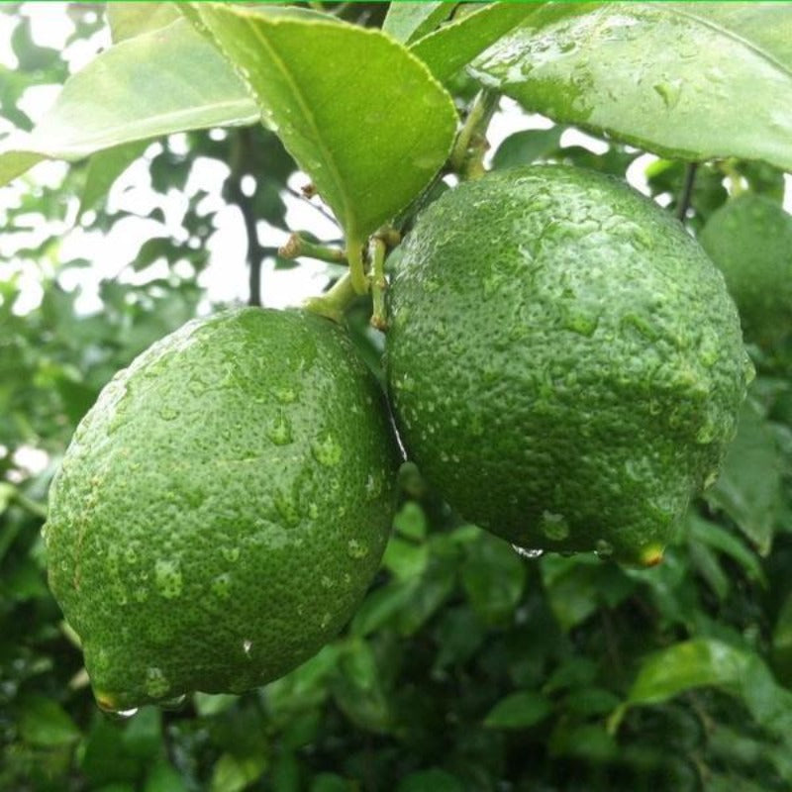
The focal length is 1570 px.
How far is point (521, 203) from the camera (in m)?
0.273
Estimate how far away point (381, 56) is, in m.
0.246
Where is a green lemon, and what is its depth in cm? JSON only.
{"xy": [220, 507], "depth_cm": 26.3}
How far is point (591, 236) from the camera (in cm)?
26.6
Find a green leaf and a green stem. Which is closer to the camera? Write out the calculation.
Green leaf: pixel (750, 479), depth: about 38.7 cm
Green stem: pixel (378, 282), depth: about 29.1 cm
Comparison: 29.1 < 38.7
Answer: green stem
